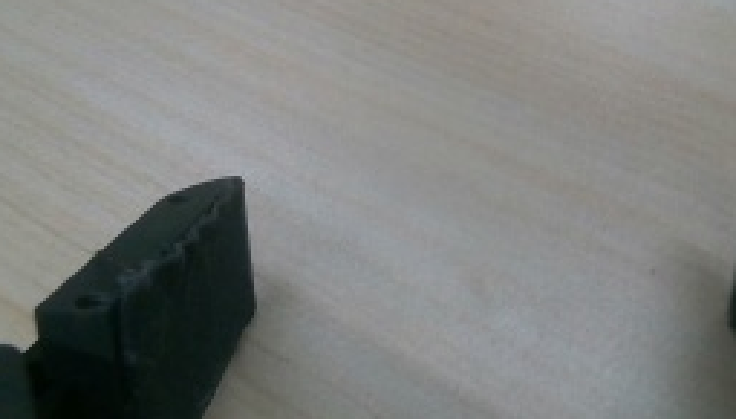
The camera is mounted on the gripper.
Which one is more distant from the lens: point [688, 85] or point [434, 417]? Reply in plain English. Farther: point [688, 85]
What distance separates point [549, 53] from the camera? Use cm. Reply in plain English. Point [549, 53] sits about 12.3 cm away.
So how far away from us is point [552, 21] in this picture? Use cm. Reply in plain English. About 12.6 cm from the camera.
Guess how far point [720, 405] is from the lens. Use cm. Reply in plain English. That's 9.2 cm.
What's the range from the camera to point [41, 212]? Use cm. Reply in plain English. That's 11.7 cm.
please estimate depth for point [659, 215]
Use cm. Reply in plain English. It's roughly 10.6 cm from the lens.
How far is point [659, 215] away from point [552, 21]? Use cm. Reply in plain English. approx 4.7 cm
